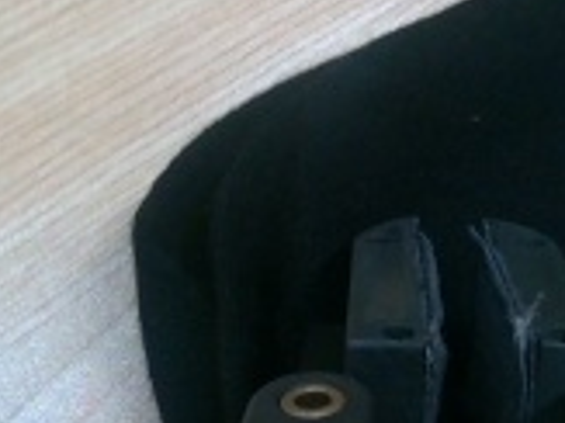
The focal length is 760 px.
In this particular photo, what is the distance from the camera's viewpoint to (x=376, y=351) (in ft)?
0.249

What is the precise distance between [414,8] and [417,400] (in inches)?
3.71

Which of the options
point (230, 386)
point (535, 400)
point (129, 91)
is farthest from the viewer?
point (129, 91)

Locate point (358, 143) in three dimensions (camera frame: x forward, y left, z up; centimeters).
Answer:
(11.1, -1.2, 1.0)

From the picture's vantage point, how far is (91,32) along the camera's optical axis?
0.477 ft

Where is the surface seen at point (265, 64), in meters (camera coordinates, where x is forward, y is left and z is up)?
(0.142, 0.003, 0.027)

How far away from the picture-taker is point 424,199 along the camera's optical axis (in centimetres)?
10.8

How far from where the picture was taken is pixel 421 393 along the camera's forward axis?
0.076m

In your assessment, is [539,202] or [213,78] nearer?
[539,202]

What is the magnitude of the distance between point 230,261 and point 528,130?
0.055 metres

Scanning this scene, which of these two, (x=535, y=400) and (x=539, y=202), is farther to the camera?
(x=539, y=202)

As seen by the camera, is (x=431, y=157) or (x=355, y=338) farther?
(x=431, y=157)

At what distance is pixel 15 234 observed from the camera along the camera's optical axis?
0.126m

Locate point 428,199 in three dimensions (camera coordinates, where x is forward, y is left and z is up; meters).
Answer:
(0.109, -0.021, 0.002)

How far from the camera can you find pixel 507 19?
0.135 meters

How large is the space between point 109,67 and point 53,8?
1.7 cm

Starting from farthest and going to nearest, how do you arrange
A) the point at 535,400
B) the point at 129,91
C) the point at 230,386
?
the point at 129,91 → the point at 230,386 → the point at 535,400

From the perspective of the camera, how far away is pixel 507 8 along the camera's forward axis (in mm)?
137

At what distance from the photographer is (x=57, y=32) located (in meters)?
0.145

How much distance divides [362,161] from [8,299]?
58 mm

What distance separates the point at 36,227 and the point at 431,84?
6.8cm

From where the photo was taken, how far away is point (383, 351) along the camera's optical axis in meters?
0.076

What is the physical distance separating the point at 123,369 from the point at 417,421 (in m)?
0.050
